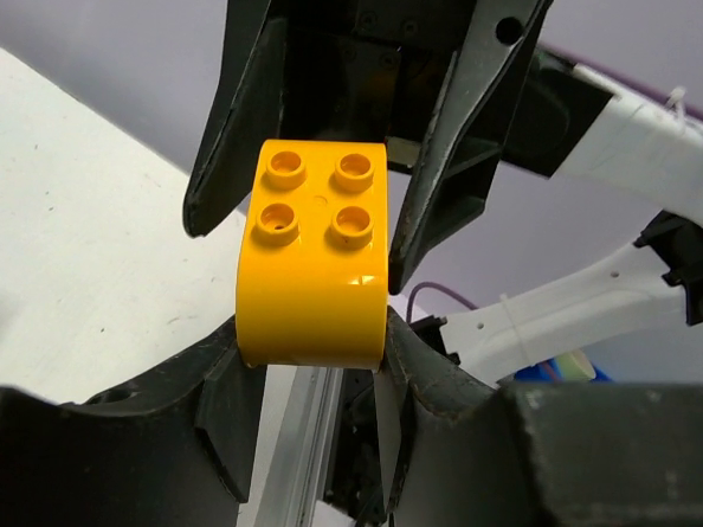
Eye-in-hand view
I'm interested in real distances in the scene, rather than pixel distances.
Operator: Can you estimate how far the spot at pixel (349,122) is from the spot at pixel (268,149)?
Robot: Roughly 73 millimeters.
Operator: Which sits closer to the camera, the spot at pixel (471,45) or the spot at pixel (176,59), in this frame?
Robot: The spot at pixel (471,45).
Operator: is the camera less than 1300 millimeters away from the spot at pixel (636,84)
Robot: Yes.
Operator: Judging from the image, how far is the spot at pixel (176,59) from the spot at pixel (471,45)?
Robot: Roughly 577 millimeters.
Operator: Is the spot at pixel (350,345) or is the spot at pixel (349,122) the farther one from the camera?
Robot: The spot at pixel (349,122).
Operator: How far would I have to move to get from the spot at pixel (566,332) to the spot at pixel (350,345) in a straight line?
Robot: Roughly 357 millimeters.
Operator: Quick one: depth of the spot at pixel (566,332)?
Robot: Roughly 404 millimeters.
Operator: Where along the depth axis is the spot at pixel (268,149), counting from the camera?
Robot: Roughly 118 millimeters.
